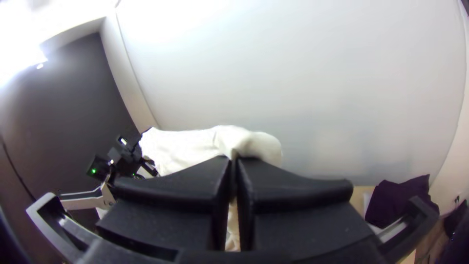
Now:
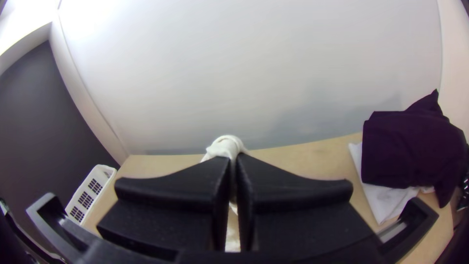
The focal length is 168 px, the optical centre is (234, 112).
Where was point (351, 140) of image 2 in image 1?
[365, 190]
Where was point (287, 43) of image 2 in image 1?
[343, 115]
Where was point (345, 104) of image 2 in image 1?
[370, 161]
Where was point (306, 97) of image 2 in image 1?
[345, 152]
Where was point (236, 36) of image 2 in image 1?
[308, 102]
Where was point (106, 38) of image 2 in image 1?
[179, 60]
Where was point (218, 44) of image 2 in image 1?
[292, 104]
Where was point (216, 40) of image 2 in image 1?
[292, 101]
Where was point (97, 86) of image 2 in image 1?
[158, 95]
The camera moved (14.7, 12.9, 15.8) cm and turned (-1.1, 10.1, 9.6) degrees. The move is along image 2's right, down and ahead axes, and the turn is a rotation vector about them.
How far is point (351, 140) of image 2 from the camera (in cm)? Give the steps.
Same point in image 1: (365, 190)
Lens distortion: too large to triangulate
Depth by eye ≈ 35.0 cm
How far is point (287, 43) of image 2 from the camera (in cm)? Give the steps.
Same point in image 1: (343, 115)
Lens distortion: too large to triangulate
Depth by eye ≈ 40.9 cm
